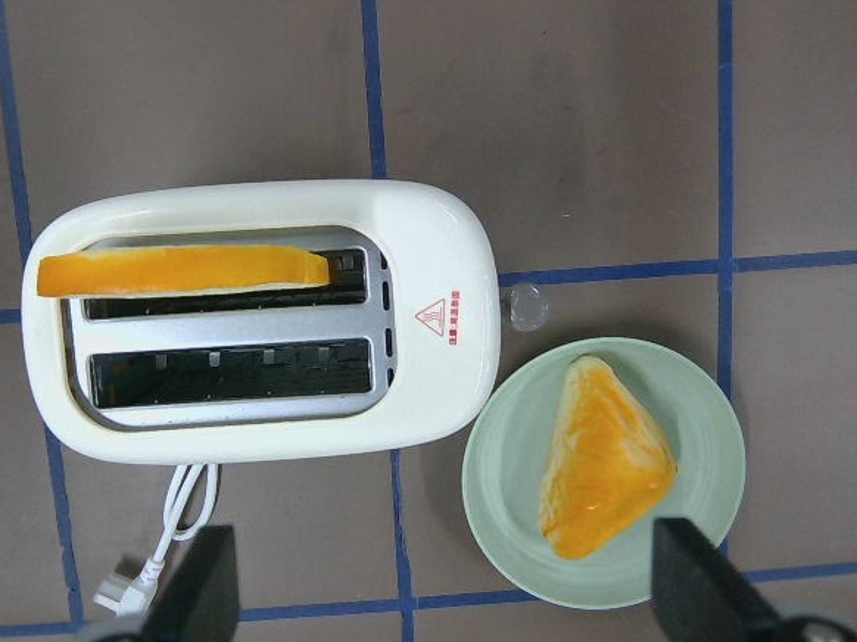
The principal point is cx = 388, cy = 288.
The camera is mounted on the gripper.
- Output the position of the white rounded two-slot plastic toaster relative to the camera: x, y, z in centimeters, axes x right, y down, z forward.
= (-0.7, 3.4, 31.8)
